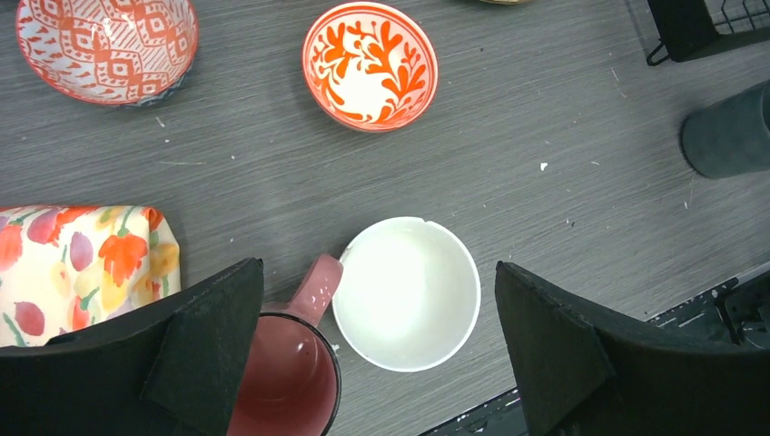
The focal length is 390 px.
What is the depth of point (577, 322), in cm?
8.7
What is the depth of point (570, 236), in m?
0.405
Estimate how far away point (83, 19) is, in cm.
30.7
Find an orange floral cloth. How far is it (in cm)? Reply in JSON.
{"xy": [89, 258], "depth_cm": 26.6}
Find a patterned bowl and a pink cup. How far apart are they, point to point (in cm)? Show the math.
Patterned bowl: at (370, 64), depth ≈ 36.5 cm
Pink cup: at (287, 403), depth ≈ 30.7 cm
Gap across the image ≈ 29.7 cm
Depth gap = 36.5 − 30.7 = 5.8 cm
Total distance = √(gap across the image² + depth gap²) = √(29.7² + 5.8²) = 30.3 cm
